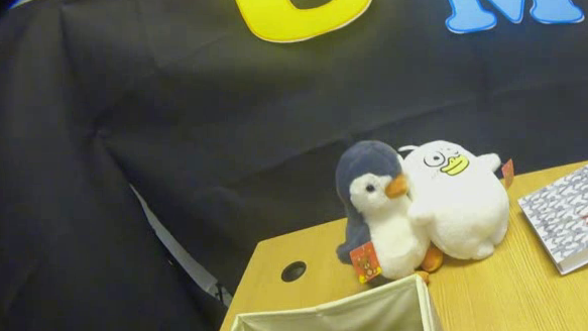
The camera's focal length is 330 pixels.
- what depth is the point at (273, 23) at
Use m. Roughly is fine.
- Its depth is about 0.60 metres.
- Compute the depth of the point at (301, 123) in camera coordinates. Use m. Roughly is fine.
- 0.68 metres from the camera.
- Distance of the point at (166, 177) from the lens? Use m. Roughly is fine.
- It's about 0.79 metres away.
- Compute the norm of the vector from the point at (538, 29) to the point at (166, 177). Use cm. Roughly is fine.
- Best guess: 91 centimetres.
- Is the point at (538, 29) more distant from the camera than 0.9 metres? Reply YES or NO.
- NO
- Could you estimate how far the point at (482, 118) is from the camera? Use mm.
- Depth: 584 millimetres.
